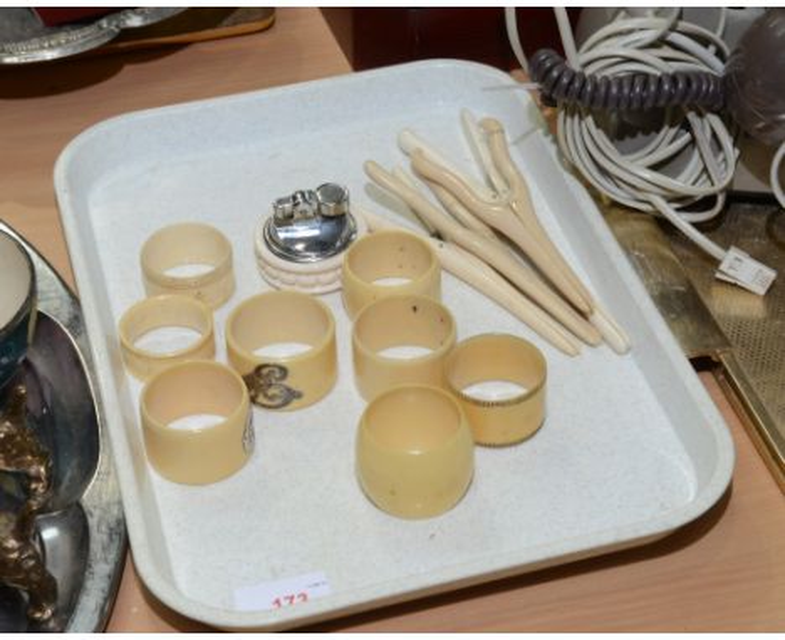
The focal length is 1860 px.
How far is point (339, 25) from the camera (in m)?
1.096
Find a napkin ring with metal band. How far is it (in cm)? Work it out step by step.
Position in the image: (197, 441)
Opposite edges: (188, 361), (205, 483)
Apparent size = sqrt((205 - 188)^2 + (483 - 361)^2) = 123 px
True size ≈ 5.5 cm
Distance = focal length * true size / apparent size = 1860 * 5.5 / 123 = 83.2 cm
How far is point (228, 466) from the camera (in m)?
0.831
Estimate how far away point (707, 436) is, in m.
0.833
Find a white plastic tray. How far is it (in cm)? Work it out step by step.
Position in the image: (302, 458)
Opposite edges: (61, 161), (649, 538)
Apparent size = sqrt((649 - 61)^2 + (538 - 161)^2) = 698 px
True size ≈ 32.0 cm
Distance = focal length * true size / apparent size = 1860 * 32.0 / 698 = 85.3 cm
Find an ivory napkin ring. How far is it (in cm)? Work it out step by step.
Position in the image: (415, 451)
Opposite edges: (411, 386), (418, 516)
Apparent size = sqrt((418 - 411)^2 + (516 - 386)^2) = 130 px
True size ≈ 5.7 cm
Distance = focal length * true size / apparent size = 1860 * 5.7 / 130 = 81.6 cm
